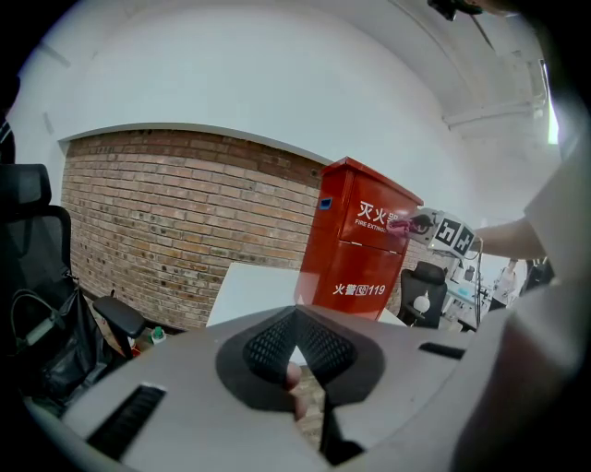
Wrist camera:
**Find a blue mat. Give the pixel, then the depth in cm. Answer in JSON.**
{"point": null, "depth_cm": null}

**Determine the distance from the box at pixel (362, 246) to the surface at (297, 156). Answer in cm. Answer in JSON.**
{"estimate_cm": 66.3}

